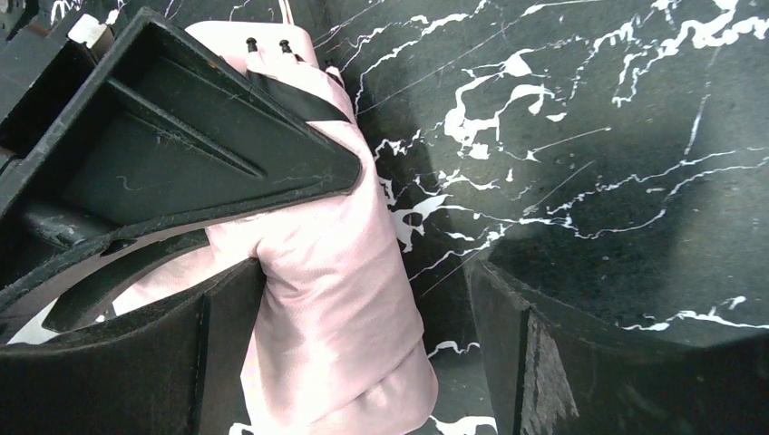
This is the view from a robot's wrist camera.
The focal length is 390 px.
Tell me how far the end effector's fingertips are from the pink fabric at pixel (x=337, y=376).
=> Approximately 4.0 cm.
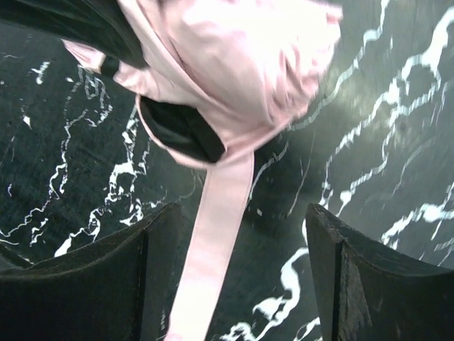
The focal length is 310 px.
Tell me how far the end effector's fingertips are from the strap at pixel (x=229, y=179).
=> Approximately 5.4 cm.
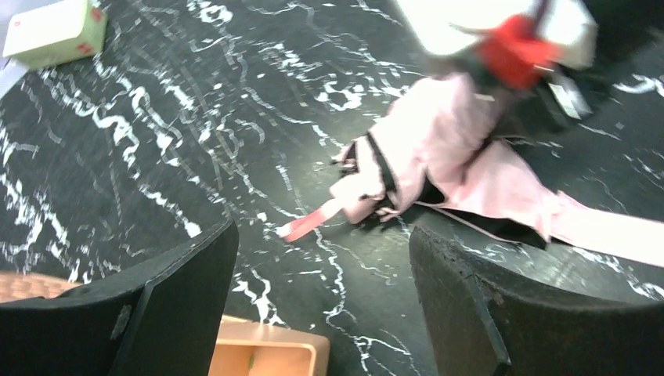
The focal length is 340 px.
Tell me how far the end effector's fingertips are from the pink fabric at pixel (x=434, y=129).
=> Approximately 11.8 cm.
